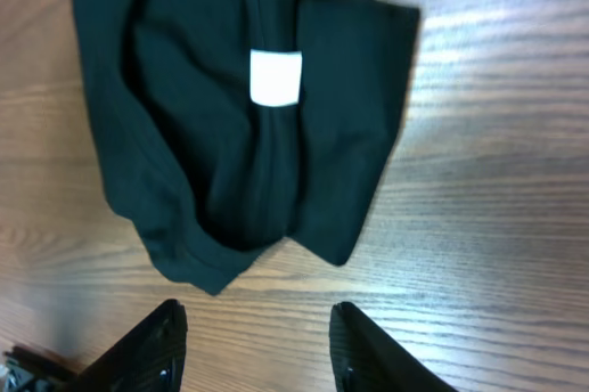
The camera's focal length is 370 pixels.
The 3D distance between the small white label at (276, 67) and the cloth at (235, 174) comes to 0.06 meters.
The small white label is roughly 0.03 meters across.
